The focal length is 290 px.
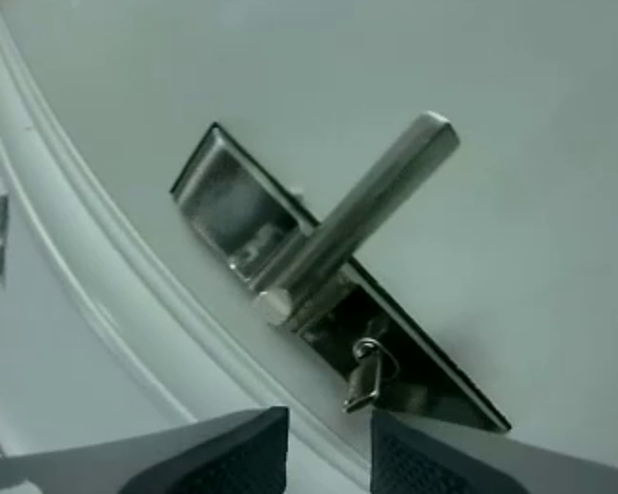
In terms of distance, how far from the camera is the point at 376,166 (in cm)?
12.2

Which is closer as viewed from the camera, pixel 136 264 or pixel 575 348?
pixel 575 348

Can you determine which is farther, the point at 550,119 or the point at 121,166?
the point at 121,166

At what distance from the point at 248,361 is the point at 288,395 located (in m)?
0.05

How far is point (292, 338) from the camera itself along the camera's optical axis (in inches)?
8.87

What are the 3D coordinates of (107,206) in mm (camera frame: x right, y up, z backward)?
(-201, 43, -261)

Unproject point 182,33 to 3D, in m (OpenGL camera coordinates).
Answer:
(-0.105, 0.174, -0.201)

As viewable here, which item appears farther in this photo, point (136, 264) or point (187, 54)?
point (136, 264)

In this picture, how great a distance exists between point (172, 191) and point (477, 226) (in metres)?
0.23

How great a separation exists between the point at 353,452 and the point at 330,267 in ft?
0.69

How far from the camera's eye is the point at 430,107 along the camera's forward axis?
0.16 metres

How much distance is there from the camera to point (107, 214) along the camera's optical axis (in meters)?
0.26

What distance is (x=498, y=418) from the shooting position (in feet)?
0.58

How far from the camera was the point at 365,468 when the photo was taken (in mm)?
233

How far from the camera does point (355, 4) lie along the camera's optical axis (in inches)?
6.24

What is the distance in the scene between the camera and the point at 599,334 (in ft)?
0.47

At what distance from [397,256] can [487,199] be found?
0.07 meters

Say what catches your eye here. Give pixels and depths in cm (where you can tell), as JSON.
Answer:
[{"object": "plate", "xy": [332, 329], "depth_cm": 20.1}, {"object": "lever", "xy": [372, 199], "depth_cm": 12.1}, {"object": "small key", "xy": [363, 370]}]
